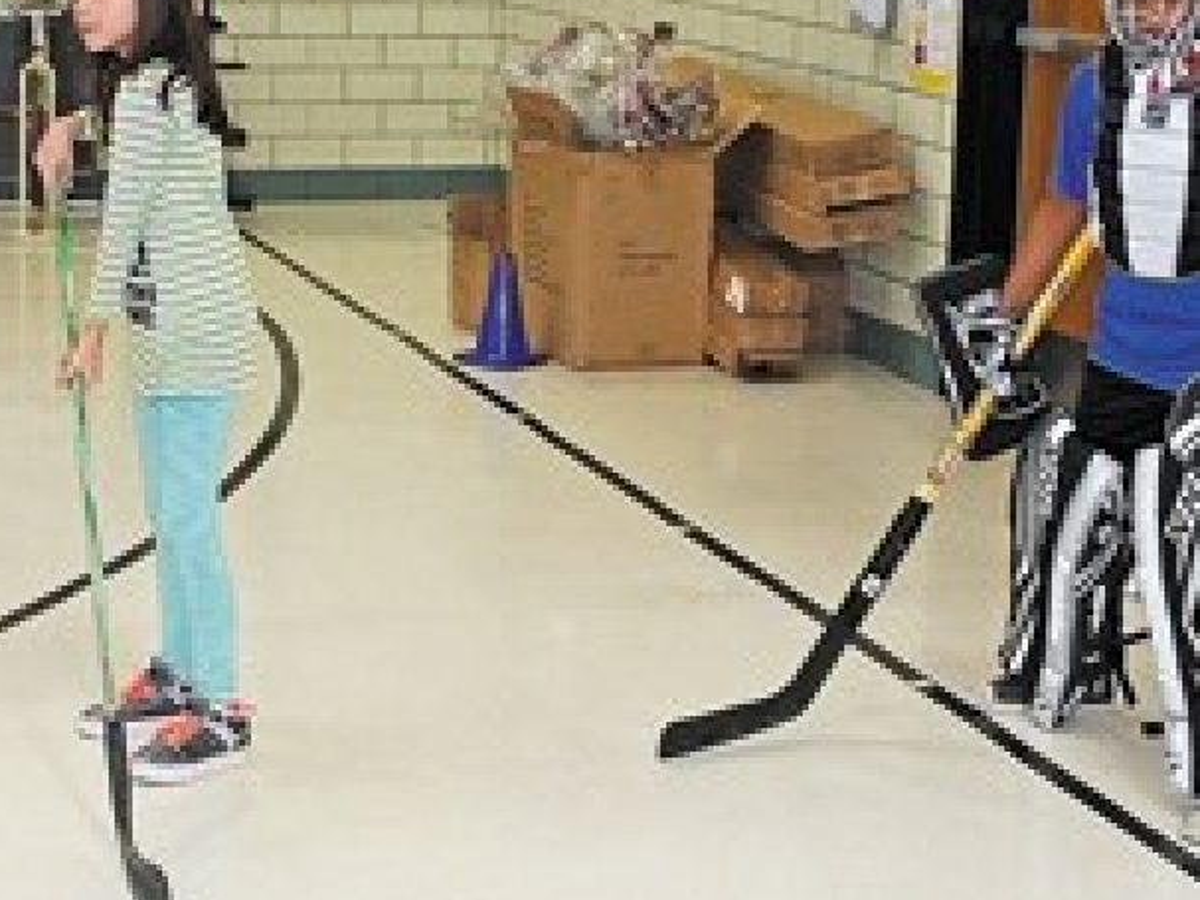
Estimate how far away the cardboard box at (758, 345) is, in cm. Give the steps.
Opposite edges: (708, 339), (807, 339)
Physical size ≈ 29.9 cm
Apparent size = 807 − 708 = 99 px
Focal length ≈ 3080 px
Depth = focal length × physical size / apparent size = 3080 × 29.9 / 99 = 930.2 cm
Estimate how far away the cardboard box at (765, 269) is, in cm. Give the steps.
Opposite edges: (712, 282), (809, 282)
Physical size ≈ 29.3 cm
Apparent size = 809 − 712 = 97 px
Depth = focal length × physical size / apparent size = 3080 × 29.3 / 97 = 930.4 cm
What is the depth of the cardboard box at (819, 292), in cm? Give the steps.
Opposite edges: (786, 245), (819, 355)
Physical size ≈ 35.5 cm
Apparent size = √((819 − 786)² + (355 − 245)²) = 115 px
Depth = focal length × physical size / apparent size = 3080 × 35.5 / 115 = 950.8 cm
